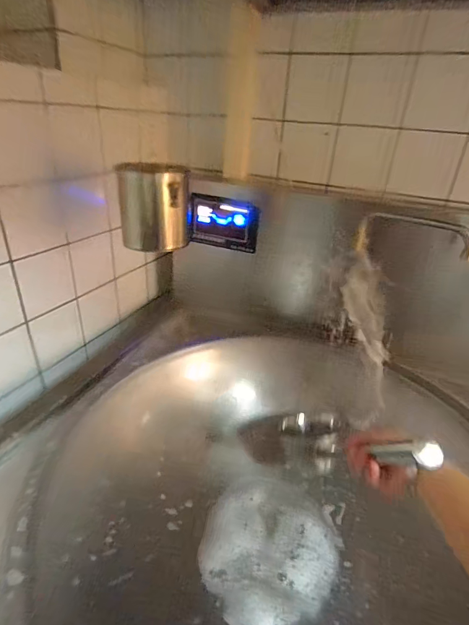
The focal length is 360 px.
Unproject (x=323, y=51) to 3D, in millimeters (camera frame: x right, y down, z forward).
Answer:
(216, -632, 862)

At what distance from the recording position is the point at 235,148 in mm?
1036

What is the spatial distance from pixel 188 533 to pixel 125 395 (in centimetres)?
31.5

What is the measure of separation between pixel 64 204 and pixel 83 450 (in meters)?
0.557

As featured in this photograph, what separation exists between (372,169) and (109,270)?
2.550 feet

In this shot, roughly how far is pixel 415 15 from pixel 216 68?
1.699ft

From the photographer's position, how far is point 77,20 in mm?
844

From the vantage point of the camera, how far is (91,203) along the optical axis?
919mm

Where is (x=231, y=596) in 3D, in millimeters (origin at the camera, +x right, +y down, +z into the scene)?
(-5, 523, 656)

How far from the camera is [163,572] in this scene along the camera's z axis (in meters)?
0.657

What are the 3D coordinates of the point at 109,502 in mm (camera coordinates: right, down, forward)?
(-231, 352, 660)

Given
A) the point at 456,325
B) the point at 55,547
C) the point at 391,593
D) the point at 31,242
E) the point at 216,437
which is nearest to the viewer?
the point at 55,547

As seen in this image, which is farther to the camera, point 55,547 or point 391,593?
point 391,593

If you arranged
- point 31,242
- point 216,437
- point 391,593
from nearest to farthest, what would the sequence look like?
point 391,593, point 31,242, point 216,437

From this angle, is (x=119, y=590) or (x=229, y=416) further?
(x=229, y=416)

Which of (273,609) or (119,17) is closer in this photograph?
(273,609)

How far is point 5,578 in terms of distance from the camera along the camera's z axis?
0.451 m

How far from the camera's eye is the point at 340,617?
64.7cm

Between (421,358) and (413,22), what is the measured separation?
41.76 inches

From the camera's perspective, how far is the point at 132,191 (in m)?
0.626

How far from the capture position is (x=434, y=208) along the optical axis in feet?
2.933

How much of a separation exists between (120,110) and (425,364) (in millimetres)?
1331

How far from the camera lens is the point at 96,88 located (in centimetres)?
84.9
